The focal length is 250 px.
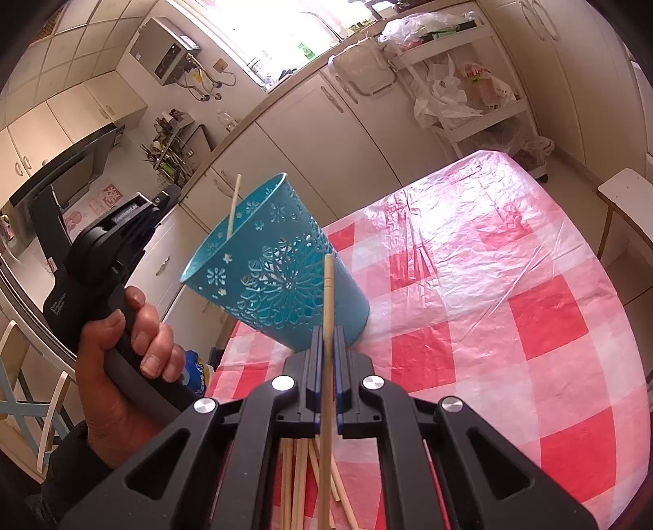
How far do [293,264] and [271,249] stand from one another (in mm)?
22

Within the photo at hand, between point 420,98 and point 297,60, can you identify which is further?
point 297,60

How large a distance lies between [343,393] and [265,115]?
1167 mm

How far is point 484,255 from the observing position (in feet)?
0.683

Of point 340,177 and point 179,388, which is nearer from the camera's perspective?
point 179,388

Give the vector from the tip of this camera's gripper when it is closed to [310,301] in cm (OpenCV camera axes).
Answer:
(-1.6, -1.4, 7.5)

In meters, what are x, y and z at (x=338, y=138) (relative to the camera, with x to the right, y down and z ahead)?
(0.042, -0.583, 0.974)

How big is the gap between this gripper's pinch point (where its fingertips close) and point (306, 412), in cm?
6.0

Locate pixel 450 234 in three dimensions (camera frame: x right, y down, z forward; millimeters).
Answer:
(137, -43, 256)

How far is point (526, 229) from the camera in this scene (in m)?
0.187

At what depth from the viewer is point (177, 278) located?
1221 mm

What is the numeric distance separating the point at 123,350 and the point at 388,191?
3.858ft

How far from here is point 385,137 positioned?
929mm

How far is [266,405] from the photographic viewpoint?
6.7 cm

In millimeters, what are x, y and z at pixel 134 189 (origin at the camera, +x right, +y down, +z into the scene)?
(-1598, -693, 1526)

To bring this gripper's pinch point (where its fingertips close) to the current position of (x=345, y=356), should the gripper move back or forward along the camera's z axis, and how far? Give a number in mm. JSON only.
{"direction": "back", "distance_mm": 32}

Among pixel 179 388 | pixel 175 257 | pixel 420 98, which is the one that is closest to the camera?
pixel 179 388

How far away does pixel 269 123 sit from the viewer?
95.9cm

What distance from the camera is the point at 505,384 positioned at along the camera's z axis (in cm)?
12.7

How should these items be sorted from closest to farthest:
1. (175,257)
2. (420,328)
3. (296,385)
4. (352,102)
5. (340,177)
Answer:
(296,385) < (420,328) < (352,102) < (340,177) < (175,257)

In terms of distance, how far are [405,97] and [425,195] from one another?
29.44 inches

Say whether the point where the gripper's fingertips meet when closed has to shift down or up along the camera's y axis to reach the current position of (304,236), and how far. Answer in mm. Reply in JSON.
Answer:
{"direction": "up", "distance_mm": 64}

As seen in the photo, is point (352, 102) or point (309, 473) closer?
point (309, 473)

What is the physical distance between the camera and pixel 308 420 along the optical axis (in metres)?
0.067

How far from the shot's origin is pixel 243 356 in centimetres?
35.0

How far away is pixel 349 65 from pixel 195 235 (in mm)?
1272

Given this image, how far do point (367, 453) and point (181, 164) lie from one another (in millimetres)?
2036
